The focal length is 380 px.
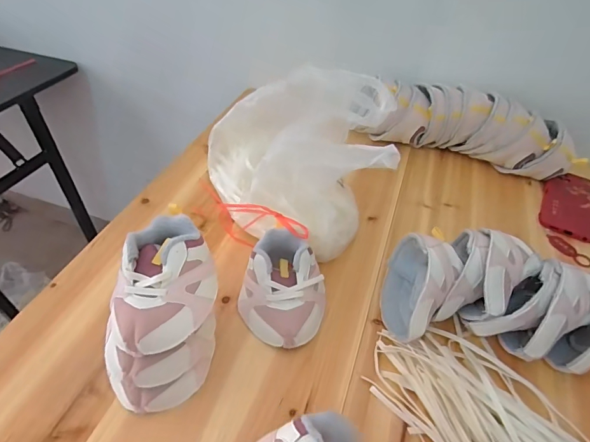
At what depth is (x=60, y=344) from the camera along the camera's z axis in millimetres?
431

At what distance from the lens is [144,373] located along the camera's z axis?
35.7 cm

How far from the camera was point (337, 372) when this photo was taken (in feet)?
1.359

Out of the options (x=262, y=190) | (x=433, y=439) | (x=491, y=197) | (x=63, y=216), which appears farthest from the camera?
(x=63, y=216)

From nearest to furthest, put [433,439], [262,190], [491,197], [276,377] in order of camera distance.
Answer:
[433,439] < [276,377] < [262,190] < [491,197]

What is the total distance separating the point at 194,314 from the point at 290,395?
13.3 centimetres

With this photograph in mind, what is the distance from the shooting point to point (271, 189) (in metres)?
0.495

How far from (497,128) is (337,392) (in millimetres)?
511

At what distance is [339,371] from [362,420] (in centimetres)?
5.2

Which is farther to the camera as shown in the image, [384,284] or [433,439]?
[384,284]

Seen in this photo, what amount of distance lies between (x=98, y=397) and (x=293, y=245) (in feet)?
0.860

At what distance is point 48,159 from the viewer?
1150 millimetres

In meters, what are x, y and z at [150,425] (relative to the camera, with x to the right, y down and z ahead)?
(-0.140, 0.199, 0.370)

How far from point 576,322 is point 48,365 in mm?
563

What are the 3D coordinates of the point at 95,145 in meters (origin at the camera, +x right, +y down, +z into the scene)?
(-0.755, -0.285, 1.446)

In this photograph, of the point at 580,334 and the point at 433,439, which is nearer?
the point at 433,439

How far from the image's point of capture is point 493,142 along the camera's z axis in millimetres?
656

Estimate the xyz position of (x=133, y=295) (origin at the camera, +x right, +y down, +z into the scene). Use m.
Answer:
(-0.154, 0.071, 0.365)

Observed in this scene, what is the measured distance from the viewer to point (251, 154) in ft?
1.898

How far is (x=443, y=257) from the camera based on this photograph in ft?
1.408

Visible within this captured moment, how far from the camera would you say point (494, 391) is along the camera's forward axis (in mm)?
382

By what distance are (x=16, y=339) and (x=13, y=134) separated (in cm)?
85.1
